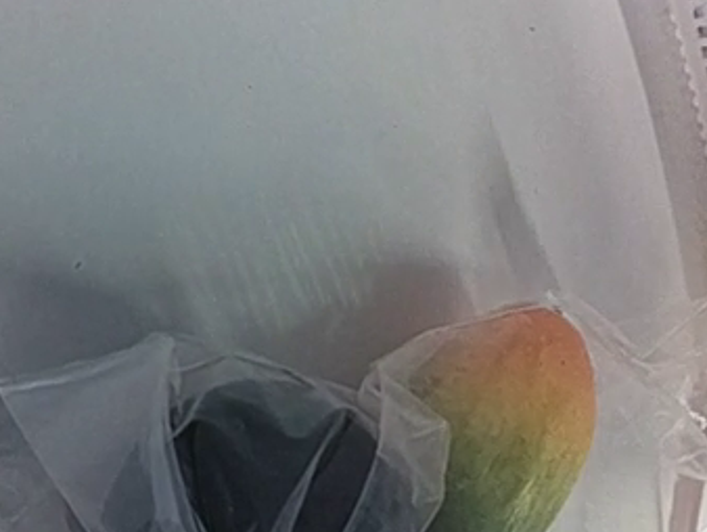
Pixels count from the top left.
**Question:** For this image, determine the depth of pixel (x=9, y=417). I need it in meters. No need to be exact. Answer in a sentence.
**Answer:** Pixel (x=9, y=417) sits 0.15 m from the camera.

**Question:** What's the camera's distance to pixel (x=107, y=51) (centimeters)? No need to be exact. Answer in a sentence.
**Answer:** The estimated depth of pixel (x=107, y=51) from the camera is 16 cm.

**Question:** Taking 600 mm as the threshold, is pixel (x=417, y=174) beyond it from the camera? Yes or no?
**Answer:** No

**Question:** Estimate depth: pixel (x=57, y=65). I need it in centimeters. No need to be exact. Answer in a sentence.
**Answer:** From the viewpoint of this photo, pixel (x=57, y=65) is 16 cm away.

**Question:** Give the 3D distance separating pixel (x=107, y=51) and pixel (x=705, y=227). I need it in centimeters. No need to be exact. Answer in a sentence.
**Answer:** The segment joining pixel (x=107, y=51) and pixel (x=705, y=227) has a length of 33 cm.

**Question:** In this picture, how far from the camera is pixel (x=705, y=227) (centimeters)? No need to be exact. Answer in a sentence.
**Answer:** The depth of pixel (x=705, y=227) is 37 cm.

